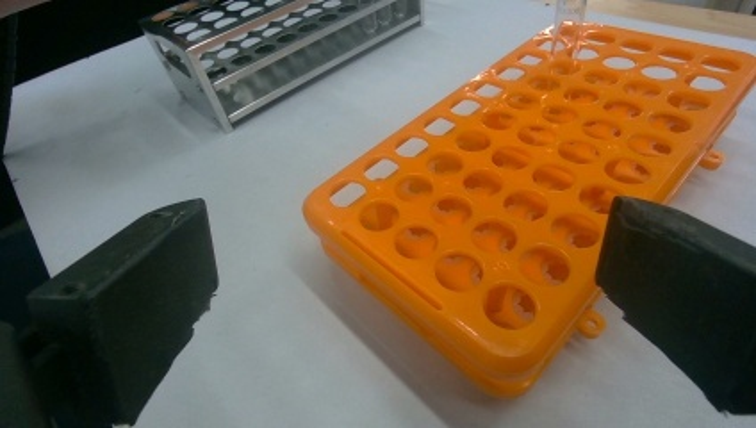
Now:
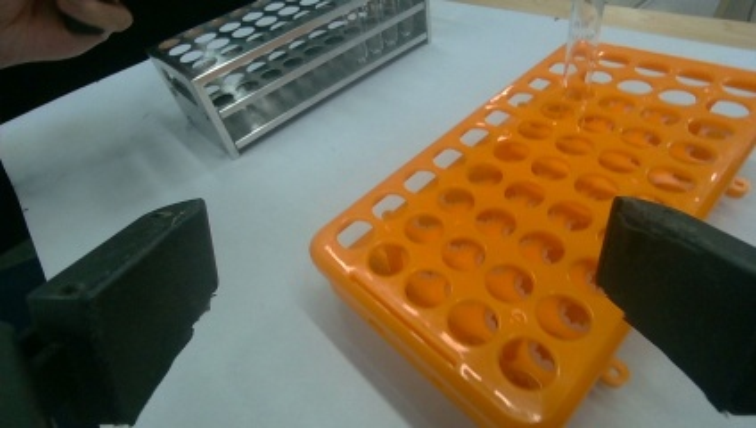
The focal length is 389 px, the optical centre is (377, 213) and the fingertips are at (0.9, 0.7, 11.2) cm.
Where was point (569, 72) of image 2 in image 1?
[556, 49]
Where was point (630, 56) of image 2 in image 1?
[615, 34]
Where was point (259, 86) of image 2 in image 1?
[253, 60]
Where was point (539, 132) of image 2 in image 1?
[526, 103]
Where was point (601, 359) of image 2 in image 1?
[578, 301]
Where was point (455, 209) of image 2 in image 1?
[444, 172]
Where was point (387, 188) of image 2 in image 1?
[380, 152]
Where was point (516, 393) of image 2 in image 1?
[498, 331]
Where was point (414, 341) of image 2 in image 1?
[402, 289]
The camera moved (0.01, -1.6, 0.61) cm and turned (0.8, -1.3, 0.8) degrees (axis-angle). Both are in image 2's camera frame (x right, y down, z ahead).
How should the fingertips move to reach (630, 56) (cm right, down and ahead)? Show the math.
Same point in image 1: (615, 34)
Lens distortion: small
Corrected for the turn = (615, 34) rotated by (-0.8, 1.3, -0.8) degrees = (623, 35)
Shift in y = 35 − 56 = -21 px
Pixels from centre = 35 − 213 = -178 px
Depth = (focal length × move down − pixels from centre × move ahead) / shift = (389 × (-1.6) − (-178) × 0.61) / (-21) = (-622.4 − (-108.58)) / (-21) = -513.82 / (-21) = 24.5 cm
Right of the camera ≈ 16.2 cm
Down from the camera ≈ -10.0 cm
From the fingertips = (right, down, depth) − fingertips = (16.2, -10.0, 24.5) − (0.9, 0.7, 11.2) = (15.3, -10.7, 13.3) cm
Is that point where the fingertips would close? no
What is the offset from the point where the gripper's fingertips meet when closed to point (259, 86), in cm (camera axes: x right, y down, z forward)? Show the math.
Same point in image 1: (253, 60)
Lens distortion: small
Corrected for the turn = (253, 60) rotated by (-0.8, 1.3, -0.8) degrees = (261, 69)
Shift in y = 69 − 86 = -17 px
Pixels from centre = 69 − 213 = -144 px
Depth = (focal length × move down − pixels from centre × move ahead) / shift = (389 × (-1.6) − (-144) × 0.61) / (-17) = (-622.4 − (-87.84)) / (-17) = -534.56 / (-17) = 31.4 cm
Right of the camera = (x − centre x) × depth / focal length = (259 − 377) × 31.4 / 389 = -9.5 cm
Down from the camera = (y − centre y) × depth / focal length = (86 − 213) × 31.4 / 389 = -10.3 cm
From the fingertips = (right, down, depth) − fingertips = (-9.5, -10.3, 31.4) − (0.9, 0.7, 11.2) = (-10.4, -11.0, 20.2) cm
Is that point where the fingertips would close? no
